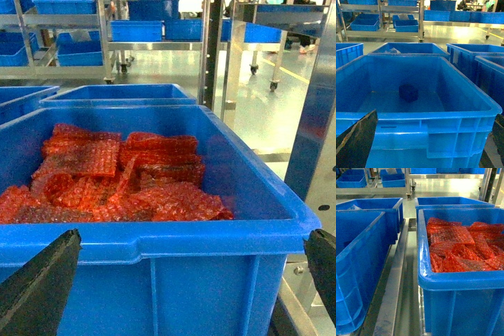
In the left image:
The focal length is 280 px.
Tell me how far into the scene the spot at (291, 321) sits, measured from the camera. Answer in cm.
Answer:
28.0 centimeters
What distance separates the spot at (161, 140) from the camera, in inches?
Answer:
20.8 inches
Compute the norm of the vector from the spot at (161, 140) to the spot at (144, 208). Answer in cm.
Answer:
21.7 centimeters
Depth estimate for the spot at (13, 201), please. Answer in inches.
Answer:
12.6 inches
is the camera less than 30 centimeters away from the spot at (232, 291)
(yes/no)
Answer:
yes
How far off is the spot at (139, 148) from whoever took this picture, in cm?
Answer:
52.4 centimeters
